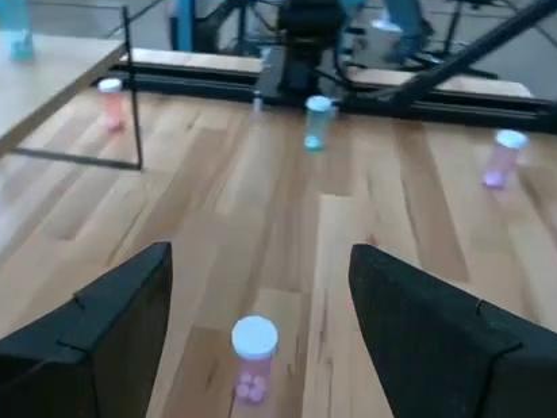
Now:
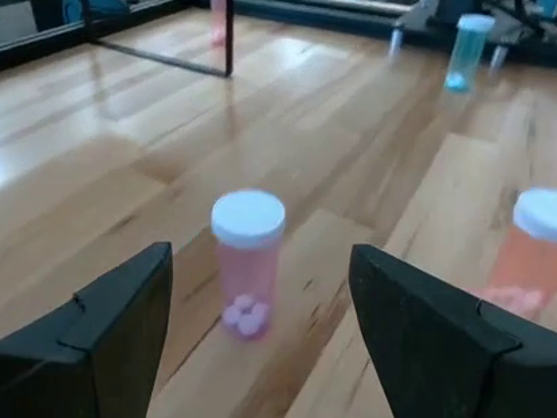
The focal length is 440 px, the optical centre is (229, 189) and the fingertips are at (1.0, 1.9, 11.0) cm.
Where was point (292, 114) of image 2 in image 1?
[209, 200]
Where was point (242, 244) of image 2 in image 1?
[252, 357]
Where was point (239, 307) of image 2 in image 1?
[246, 383]
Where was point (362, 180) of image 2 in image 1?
[280, 253]
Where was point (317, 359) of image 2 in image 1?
[301, 404]
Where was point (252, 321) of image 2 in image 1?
[257, 391]
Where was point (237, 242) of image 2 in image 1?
[249, 357]
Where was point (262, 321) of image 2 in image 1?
[264, 389]
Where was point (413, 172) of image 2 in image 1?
[309, 235]
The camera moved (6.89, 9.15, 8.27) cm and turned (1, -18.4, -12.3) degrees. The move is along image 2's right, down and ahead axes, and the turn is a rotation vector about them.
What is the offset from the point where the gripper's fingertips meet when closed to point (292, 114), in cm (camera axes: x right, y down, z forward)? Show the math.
Same point in image 1: (209, 200)
Lens distortion: small
With the camera's turn undone = (209, 200) rotated by (-1, 18.4, 12.3) degrees = (350, 219)
Shift in y = 219 - 114 = 105 px
Pixels from centre = 219 - 189 = 30 px
Depth = (focal length * move down - pixels from centre * move ahead) / shift = (440 * 9.15 - 30 * 8.27) / 105 = (4026 - 248.1) / 105 = 3777.9 / 105 = 36.0 cm
Right of the camera = (x - centre x) * depth / focal length = (292 - 229) * 36.0 / 440 = 5.2 cm
Down from the camera = (y - centre y) * depth / focal length = (114 - 189) * 36.0 / 440 = -6.1 cm
From the fingertips = (right, down, depth) - fingertips = (5.2, -6.1, 36.0) - (1.0, 1.9, 11.0) = (4.2, -8.0, 25.0) cm
If I closed now, would that point be between the fingertips? no
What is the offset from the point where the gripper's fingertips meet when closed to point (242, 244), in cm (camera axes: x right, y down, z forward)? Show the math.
Same point in image 1: (252, 357)
Lens distortion: small
With the camera's turn undone = (252, 357) rotated by (-1, 18.4, 12.3) degrees = (360, 393)
Shift in y = 393 - 244 = 149 px
Pixels from centre = 393 - 189 = 204 px
Depth = (focal length * move down - pixels from centre * move ahead) / shift = (440 * 9.15 - 204 * 8.27) / 149 = (4026 - 1687.08) / 149 = 2338.92 / 149 = 15.7 cm
Right of the camera = (x - centre x) * depth / focal length = (242 - 229) * 15.7 / 440 = 0.5 cm
Down from the camera = (y - centre y) * depth / focal length = (244 - 189) * 15.7 / 440 = 2.0 cm
From the fingertips = (right, down, depth) - fingertips = (0.5, 2.0, 15.7) - (1.0, 1.9, 11.0) = (-0.5, 0.1, 4.7) cm
If I closed now, would that point be between the fingertips? no
